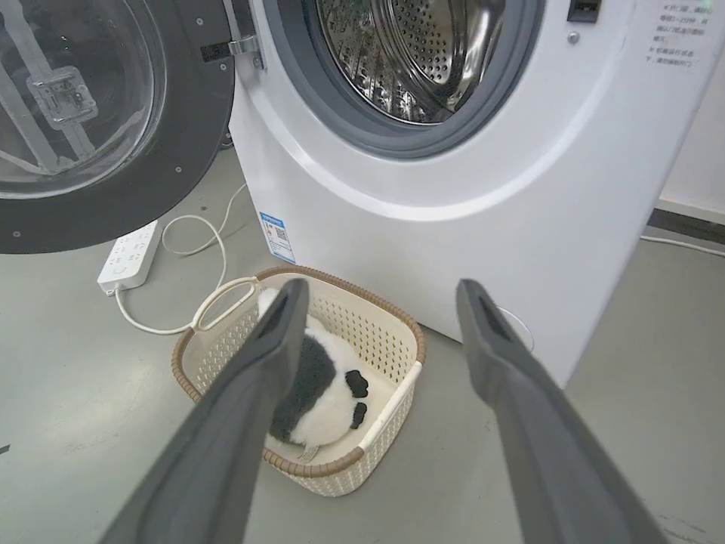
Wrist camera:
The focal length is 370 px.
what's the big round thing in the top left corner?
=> it's the open door of the washing machine.
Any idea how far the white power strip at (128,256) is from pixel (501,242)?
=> 84.3 cm.
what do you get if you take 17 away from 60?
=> 60 minus 17 is 43.
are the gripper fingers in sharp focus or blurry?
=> blurry
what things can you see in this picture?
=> a front-loading washing machine, a basket with a black and white plush toy in it, a power strip, some cables and two gripper fingers.
